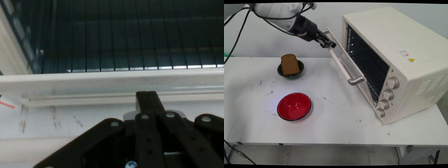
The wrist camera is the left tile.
What is the Euclidean distance between the spot at <64, 117> and the spot at <63, 135>? Measure in cm. Round it. -> 3 centimeters
distance from camera to the spot at <59, 23>? Measure in cm. Round it. -> 53 centimeters
Distance of the spot at <208, 104> relative to the spot at <154, 119>? Measure in cm. Round it. -> 35 centimeters
So how far away from us is the spot at <63, 135> in this picture? Measure in cm. Round it. -> 45 centimeters
Tell me the distance from the viewpoint to the spot at <208, 104>. Measure in cm. Round it. -> 47 centimeters
Answer this for the image: the spot at <206, 122> closer to the camera than the spot at <64, 117>? Yes or no? -> yes
